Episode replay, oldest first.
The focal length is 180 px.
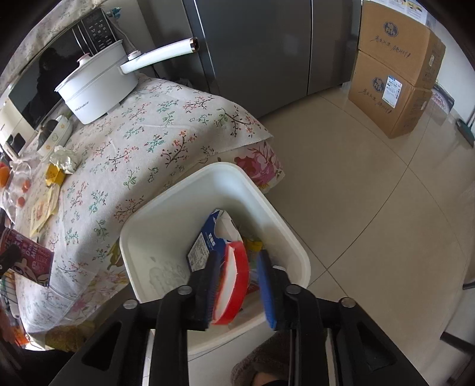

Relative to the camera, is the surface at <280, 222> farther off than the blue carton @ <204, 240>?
No
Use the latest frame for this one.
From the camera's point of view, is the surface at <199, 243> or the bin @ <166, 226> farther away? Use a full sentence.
Of the bin @ <166, 226> and the surface at <199, 243>, the one with the larger depth is the surface at <199, 243>.
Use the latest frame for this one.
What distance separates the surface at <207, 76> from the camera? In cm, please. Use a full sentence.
Looking through the camera, the surface at <207, 76> is about 42.1 cm away.
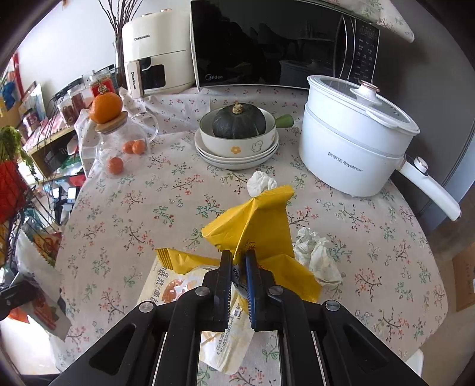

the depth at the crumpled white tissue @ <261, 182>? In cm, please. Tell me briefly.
The depth of the crumpled white tissue @ <261, 182> is 28.7 cm.
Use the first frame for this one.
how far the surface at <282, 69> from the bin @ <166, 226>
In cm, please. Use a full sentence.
The direct distance between the surface at <282, 69> and the bin @ <166, 226> works out to 59.6 cm.
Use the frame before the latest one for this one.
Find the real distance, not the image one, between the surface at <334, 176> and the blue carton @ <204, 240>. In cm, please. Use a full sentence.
The Euclidean distance from the surface at <334, 176> to the blue carton @ <204, 240> measures 44.4 cm.
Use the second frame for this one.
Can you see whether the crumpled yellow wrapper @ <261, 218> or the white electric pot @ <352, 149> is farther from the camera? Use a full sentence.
Between the crumpled yellow wrapper @ <261, 218> and the white electric pot @ <352, 149>, the greater distance from the camera belongs to the white electric pot.
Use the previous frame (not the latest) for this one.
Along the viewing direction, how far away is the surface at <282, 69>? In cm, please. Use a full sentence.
The surface at <282, 69> lies at roughly 47.2 cm from the camera.
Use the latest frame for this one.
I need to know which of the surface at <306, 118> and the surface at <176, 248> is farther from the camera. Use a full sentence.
Looking at the surface at <306, 118> and the surface at <176, 248>, the one further back is the surface at <306, 118>.
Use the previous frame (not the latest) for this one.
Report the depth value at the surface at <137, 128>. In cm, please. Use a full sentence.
The z-distance from the camera to the surface at <137, 128> is 27.8 cm.
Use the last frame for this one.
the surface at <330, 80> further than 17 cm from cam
Yes
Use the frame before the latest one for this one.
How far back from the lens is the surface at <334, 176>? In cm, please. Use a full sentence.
The surface at <334, 176> has a depth from the camera of 52.9 cm.
